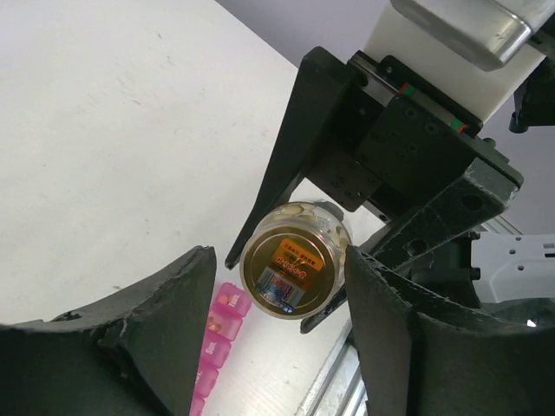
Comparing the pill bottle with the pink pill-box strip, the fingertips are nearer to the pill bottle.
